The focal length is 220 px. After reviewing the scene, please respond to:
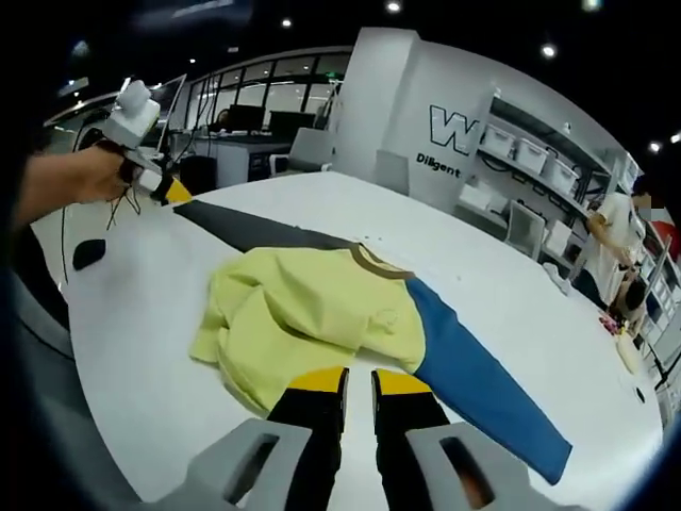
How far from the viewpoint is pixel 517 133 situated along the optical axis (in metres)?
1.596

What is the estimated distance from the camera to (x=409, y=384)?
0.087 m

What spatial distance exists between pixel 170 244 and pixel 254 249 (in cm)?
17.7

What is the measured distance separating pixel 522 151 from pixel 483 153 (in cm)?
65.8

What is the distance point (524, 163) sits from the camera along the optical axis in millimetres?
1338

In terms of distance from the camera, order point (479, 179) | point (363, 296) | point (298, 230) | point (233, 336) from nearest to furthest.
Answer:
point (233, 336) < point (363, 296) < point (298, 230) < point (479, 179)

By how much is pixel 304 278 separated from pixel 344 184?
670 millimetres

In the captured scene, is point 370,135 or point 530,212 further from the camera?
point 370,135

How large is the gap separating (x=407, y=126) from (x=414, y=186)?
73.6 centimetres

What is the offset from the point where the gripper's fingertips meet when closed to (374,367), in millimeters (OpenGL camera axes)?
(11, -56, -105)

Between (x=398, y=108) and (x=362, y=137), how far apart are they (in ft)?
1.880

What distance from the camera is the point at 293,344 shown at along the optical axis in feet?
0.718

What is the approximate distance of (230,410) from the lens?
0.150 m

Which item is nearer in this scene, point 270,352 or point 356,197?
point 270,352

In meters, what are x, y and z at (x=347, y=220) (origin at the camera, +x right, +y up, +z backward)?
(-0.016, 0.118, -0.561)

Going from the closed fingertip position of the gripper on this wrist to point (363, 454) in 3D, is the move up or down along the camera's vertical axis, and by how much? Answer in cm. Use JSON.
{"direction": "down", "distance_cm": 10.9}

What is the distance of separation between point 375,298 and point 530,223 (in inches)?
51.22

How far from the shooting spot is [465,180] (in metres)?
1.649

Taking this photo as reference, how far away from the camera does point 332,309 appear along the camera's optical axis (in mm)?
240

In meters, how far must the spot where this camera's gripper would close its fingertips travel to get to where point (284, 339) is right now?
0.131

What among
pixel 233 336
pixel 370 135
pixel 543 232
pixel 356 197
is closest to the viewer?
pixel 233 336

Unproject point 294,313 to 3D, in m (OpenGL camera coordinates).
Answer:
(-0.066, -0.052, -0.241)

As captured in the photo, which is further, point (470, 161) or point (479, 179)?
point (479, 179)

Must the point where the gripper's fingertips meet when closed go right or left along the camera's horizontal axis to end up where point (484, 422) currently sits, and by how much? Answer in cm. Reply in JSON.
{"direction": "right", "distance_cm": 14.2}

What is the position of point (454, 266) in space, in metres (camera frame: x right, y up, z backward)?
(0.239, 0.002, -0.496)

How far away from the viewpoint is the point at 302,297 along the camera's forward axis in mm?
272

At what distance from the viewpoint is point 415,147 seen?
7.291 feet
